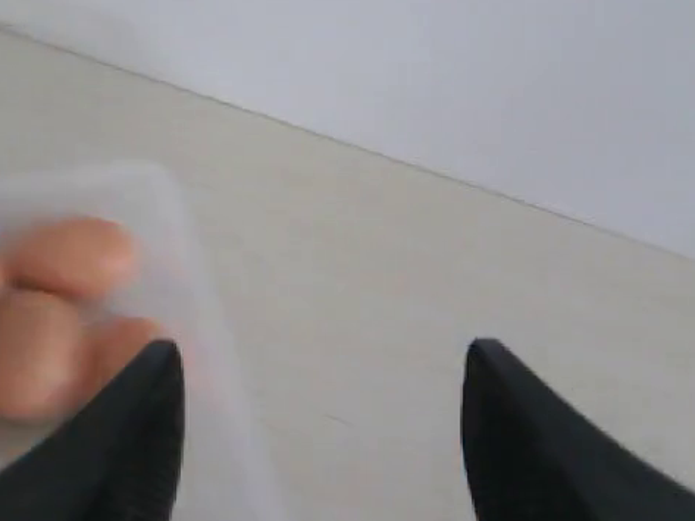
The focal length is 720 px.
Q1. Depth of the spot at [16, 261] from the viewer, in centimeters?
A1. Estimated at 31.5 cm.

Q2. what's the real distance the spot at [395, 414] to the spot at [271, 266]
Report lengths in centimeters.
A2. Approximately 10.9 cm.

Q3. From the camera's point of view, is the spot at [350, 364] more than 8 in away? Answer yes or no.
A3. Yes

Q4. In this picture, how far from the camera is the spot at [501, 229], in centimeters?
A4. Estimated at 53.3 cm.

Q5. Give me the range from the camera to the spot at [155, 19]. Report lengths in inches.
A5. Close to 16.9 in.

